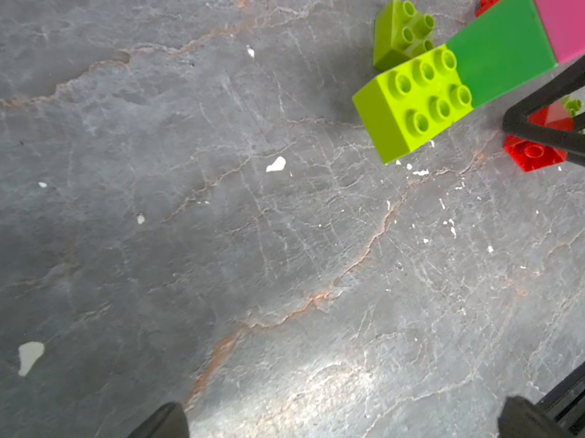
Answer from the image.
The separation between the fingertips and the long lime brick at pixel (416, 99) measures 116 mm.
